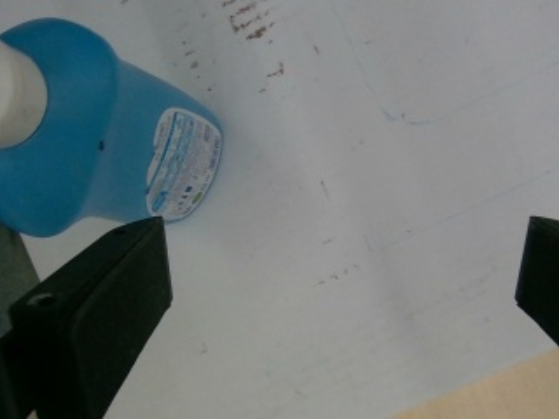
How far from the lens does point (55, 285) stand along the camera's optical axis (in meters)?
0.067

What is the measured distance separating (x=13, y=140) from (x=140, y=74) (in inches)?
2.39

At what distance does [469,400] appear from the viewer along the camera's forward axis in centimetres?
27.7

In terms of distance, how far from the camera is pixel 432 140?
0.279 m

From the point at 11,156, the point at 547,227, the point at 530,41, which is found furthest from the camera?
the point at 530,41

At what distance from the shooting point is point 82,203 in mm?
160

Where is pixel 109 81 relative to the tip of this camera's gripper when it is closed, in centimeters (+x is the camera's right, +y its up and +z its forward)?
(-8.1, 5.5, 3.7)

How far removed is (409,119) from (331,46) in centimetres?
8.2

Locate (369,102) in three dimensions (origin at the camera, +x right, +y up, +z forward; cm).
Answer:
(6.9, 8.2, 28.5)

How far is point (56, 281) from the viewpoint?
0.224ft

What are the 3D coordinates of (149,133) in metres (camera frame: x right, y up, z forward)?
(-0.061, 0.036, 0.183)

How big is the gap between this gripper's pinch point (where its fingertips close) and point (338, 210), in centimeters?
18.0

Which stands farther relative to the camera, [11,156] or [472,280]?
[472,280]

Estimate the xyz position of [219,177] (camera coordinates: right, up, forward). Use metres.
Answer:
(-0.046, 0.025, 0.300)

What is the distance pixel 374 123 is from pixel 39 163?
21.8 centimetres

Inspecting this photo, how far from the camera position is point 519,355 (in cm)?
27.2

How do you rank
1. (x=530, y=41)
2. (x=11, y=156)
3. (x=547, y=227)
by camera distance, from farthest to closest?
1. (x=530, y=41)
2. (x=11, y=156)
3. (x=547, y=227)

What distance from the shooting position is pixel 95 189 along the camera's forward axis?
0.162m

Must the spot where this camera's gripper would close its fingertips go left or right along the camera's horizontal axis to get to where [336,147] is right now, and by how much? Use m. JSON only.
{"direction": "right", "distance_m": 0.027}

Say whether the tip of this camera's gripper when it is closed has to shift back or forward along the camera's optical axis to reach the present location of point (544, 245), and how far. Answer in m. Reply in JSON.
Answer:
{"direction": "back", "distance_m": 0.029}

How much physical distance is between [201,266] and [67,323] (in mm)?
246

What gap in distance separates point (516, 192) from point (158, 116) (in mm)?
253

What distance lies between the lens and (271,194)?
0.967 ft

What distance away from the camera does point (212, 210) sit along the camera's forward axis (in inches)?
11.85

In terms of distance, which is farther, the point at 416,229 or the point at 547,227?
the point at 416,229

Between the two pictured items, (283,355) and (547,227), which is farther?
(283,355)

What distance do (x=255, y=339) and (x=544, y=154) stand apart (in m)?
0.260
